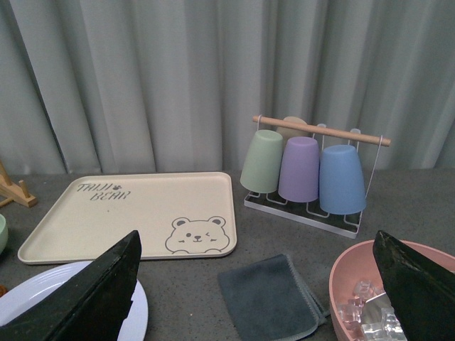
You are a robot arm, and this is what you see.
[INFO] hand lateral shift for the plate at pixel (29, 293): Left by 0.293 m
[INFO] the plate at pixel (29, 293) vert. offset from the tool axis, wrist cam: Down by 0.279 m
[INFO] end effector advance needed to reach the plate at pixel (29, 293): 0.186 m
